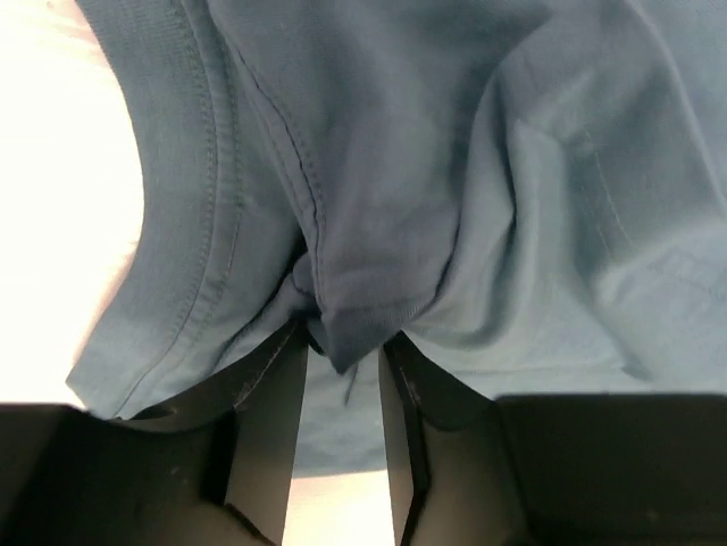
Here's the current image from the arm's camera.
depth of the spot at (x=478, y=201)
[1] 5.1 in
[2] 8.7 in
1

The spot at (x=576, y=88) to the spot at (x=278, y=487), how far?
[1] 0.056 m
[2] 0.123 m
2

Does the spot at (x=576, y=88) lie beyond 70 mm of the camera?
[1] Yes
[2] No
1

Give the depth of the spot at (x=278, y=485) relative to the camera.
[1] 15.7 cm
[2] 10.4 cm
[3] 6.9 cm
2

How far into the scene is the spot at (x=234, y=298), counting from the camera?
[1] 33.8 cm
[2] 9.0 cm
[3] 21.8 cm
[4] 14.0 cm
4

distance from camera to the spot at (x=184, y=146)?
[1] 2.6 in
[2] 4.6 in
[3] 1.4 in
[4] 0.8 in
2

